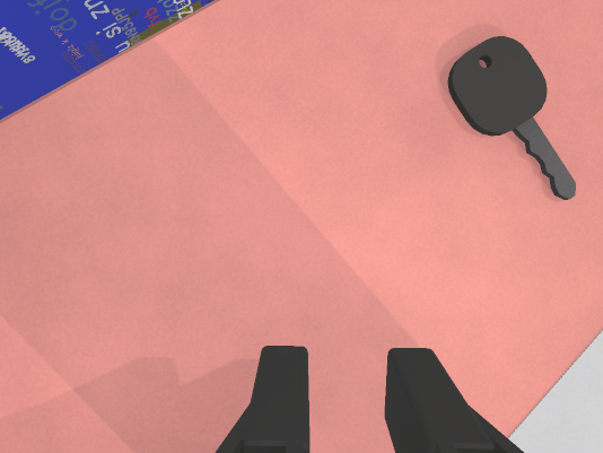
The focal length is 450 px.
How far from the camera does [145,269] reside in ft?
0.408

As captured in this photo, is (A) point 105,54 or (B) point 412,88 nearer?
(B) point 412,88

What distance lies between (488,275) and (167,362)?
0.310ft

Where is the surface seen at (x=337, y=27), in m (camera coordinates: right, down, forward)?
(0.011, -0.059, 0.134)

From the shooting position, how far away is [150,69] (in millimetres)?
128

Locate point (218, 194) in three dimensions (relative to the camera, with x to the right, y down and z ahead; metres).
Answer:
(-0.023, -0.009, 0.127)

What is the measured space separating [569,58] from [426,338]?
0.097 metres

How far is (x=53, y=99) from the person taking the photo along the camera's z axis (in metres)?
0.125

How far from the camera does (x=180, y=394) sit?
123mm

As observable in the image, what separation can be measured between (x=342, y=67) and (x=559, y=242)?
0.274ft

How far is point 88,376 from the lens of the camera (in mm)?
121

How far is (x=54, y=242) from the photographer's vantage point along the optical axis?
0.123 m

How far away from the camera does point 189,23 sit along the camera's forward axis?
5.12 inches

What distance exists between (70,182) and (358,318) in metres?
0.088

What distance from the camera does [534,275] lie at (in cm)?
13.4
